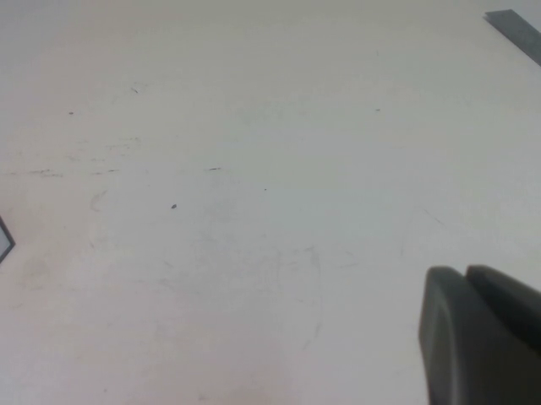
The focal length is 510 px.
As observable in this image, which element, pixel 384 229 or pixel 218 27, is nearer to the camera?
pixel 384 229

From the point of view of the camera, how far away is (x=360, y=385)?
258 mm

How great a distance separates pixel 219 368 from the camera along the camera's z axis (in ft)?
0.874

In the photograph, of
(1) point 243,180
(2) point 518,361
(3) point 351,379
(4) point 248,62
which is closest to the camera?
(2) point 518,361

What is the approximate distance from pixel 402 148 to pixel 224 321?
0.199 meters

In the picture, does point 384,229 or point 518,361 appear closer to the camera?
point 518,361

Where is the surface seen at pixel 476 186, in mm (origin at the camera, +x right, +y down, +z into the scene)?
(143, -18, 355)

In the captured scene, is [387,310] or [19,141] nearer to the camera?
[387,310]

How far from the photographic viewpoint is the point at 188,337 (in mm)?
283

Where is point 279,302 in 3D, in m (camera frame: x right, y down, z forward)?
(0.006, 0.052, 0.296)

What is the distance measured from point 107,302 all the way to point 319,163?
0.182 m

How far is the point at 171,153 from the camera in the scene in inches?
16.45

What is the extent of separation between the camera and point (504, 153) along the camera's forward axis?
37.8 cm

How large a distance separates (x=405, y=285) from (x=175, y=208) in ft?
0.551

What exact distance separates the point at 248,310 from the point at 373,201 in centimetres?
12.2

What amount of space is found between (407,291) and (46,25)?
1.830ft

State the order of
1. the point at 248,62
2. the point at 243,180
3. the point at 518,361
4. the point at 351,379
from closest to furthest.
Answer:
the point at 518,361 → the point at 351,379 → the point at 243,180 → the point at 248,62

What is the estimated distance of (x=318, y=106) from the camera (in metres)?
0.448

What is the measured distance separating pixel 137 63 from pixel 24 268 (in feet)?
0.915

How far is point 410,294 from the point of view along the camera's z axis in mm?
295

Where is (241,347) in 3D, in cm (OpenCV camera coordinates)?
(-1.5, 7.2, 27.4)

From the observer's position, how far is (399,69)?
0.480 metres

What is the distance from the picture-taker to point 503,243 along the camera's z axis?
1.038ft
